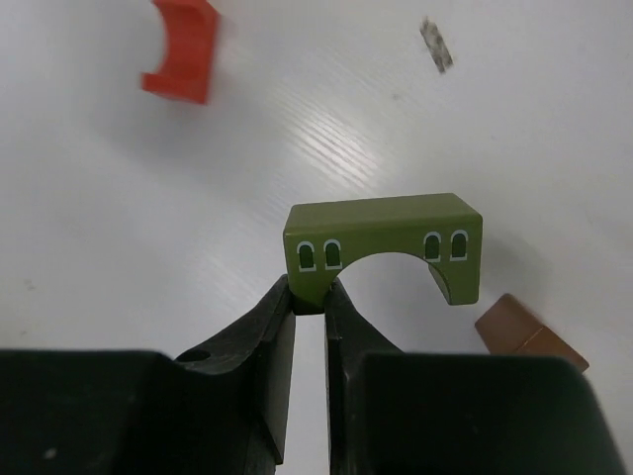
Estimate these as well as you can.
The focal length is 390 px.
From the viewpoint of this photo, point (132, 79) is 26.3 cm away.
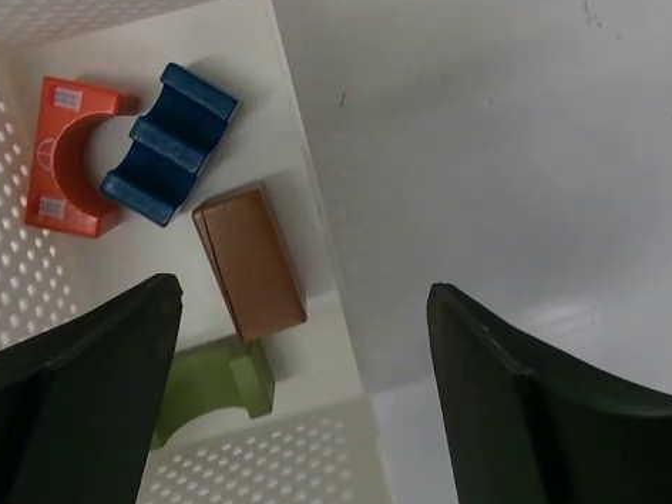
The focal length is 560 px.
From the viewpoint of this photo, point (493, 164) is 25.9 cm away.
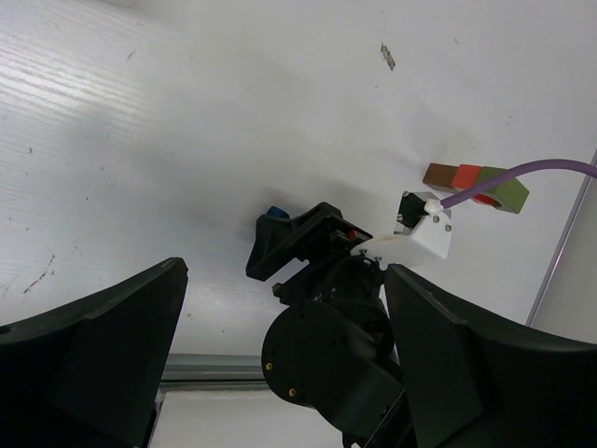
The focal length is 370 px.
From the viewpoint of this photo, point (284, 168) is 39.7 cm away.
